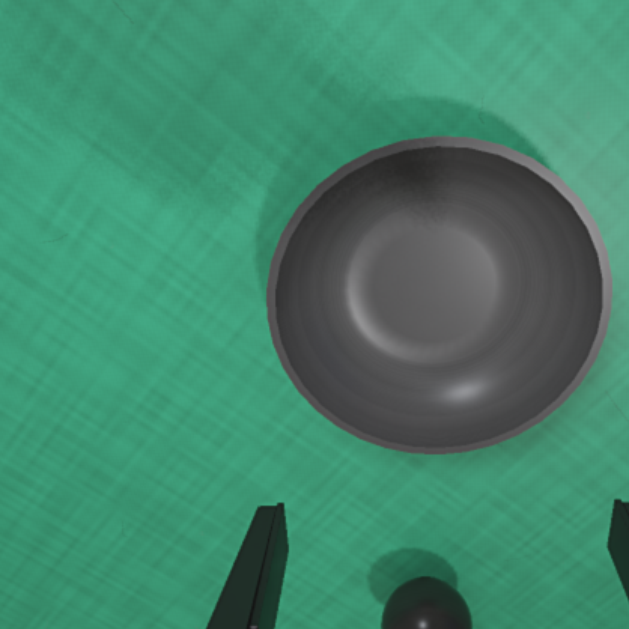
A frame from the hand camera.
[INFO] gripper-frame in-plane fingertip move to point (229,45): left 6.3 centimetres; up 8.3 centimetres
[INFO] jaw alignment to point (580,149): right 5.2 centimetres; up 5.1 centimetres
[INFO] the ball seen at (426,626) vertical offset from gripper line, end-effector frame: down 13.4 centimetres
